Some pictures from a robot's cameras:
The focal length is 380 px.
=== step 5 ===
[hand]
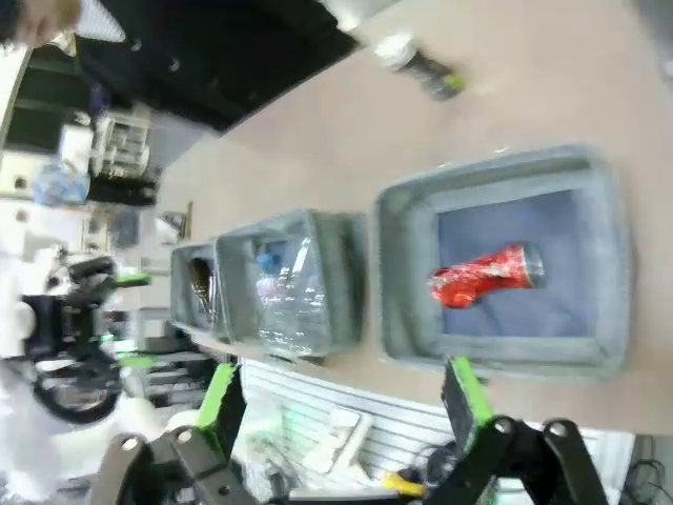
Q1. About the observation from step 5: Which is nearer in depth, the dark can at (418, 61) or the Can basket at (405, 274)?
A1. The dark can.

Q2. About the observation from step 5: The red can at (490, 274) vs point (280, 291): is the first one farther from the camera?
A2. No.

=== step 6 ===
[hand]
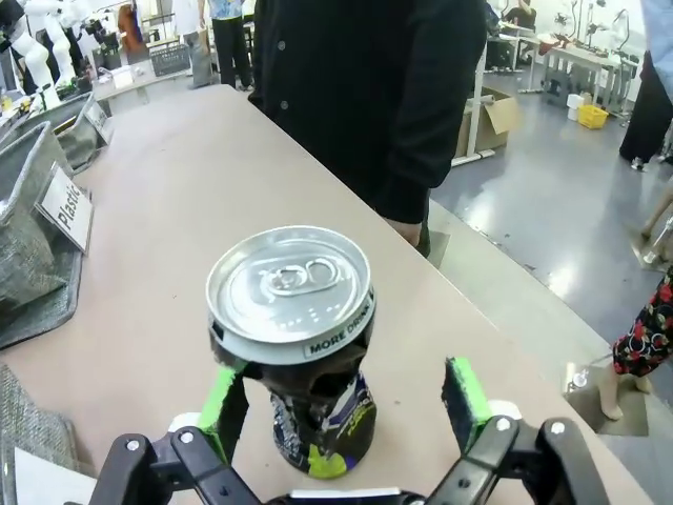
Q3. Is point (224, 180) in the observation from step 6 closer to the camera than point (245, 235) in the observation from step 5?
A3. Yes.

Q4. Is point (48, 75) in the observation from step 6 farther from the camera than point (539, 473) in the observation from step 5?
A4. Yes.

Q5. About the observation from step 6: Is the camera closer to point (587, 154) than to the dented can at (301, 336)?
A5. No.

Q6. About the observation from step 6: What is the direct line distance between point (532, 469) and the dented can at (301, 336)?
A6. 7.8 cm.

